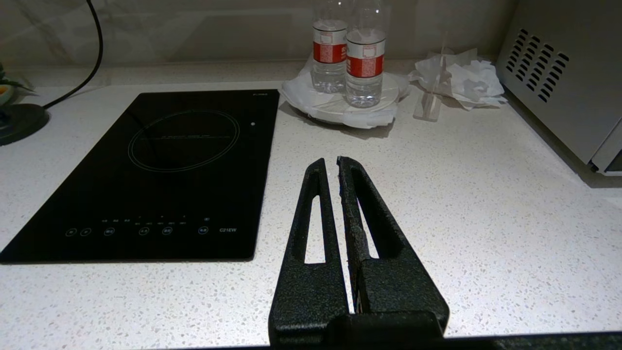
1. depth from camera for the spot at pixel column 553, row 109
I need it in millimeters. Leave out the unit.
516
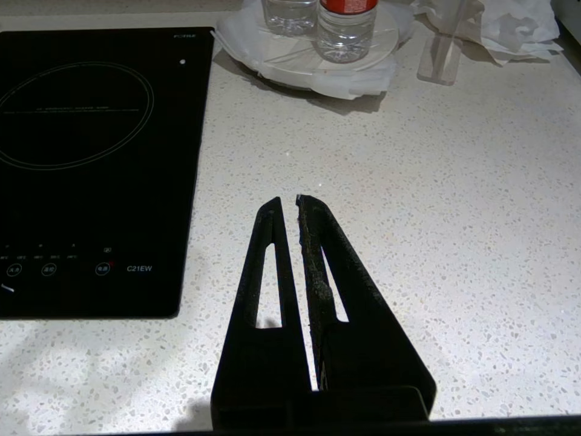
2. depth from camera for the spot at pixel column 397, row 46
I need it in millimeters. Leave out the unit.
491
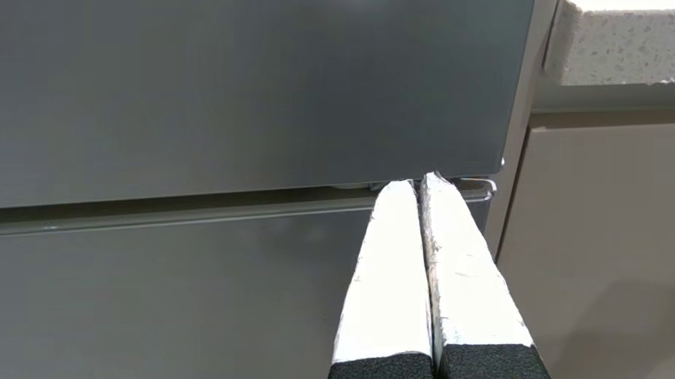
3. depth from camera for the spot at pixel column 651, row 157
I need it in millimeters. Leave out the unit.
306
